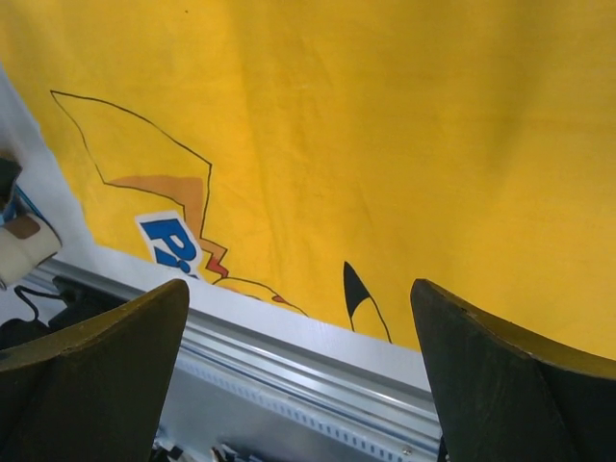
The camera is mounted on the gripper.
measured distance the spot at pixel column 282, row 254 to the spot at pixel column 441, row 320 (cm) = 20.2
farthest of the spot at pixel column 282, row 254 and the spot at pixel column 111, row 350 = spot at pixel column 282, row 254
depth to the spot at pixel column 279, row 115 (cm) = 23.5
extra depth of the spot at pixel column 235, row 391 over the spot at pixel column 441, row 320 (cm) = 39.9
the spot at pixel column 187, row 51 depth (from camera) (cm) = 24.1
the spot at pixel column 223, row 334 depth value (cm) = 45.0
